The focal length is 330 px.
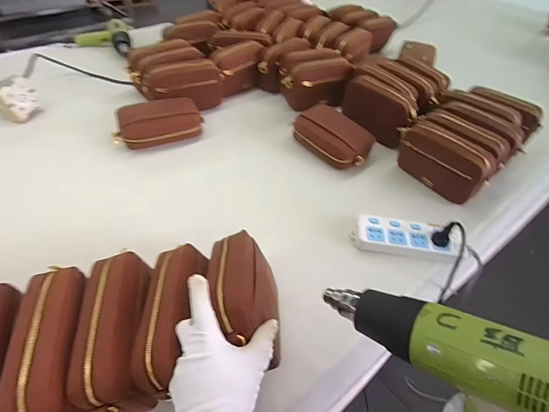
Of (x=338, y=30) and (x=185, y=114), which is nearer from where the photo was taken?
(x=185, y=114)

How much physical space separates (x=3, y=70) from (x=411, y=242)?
47.96 inches

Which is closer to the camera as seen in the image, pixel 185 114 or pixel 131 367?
pixel 131 367

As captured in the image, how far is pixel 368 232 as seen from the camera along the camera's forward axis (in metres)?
0.630

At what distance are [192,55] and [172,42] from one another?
0.214 ft

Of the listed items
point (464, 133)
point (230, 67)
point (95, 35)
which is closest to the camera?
point (464, 133)

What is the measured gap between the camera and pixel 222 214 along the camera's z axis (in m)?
0.744

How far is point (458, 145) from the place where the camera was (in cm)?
67.9

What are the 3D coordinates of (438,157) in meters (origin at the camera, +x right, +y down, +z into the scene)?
(0.348, -0.102, 0.709)

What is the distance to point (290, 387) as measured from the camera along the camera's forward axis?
1.599 feet

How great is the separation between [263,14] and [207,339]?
1.055 m

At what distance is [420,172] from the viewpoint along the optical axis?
2.492ft

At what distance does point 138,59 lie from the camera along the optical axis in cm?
86.6

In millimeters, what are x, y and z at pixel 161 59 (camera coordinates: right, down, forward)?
(-292, -377, 863)

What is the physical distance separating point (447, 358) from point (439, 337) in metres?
0.019

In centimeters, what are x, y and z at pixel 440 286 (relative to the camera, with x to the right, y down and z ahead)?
(29.4, 14.3, 59.3)

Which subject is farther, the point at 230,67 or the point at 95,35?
the point at 95,35

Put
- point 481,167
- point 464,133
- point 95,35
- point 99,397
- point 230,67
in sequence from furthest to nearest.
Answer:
1. point 95,35
2. point 230,67
3. point 464,133
4. point 481,167
5. point 99,397

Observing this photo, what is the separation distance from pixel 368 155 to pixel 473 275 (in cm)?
33.2

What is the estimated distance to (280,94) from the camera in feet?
3.222

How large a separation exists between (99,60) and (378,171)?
905mm

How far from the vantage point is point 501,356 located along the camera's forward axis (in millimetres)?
288

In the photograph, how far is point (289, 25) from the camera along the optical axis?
3.344 feet
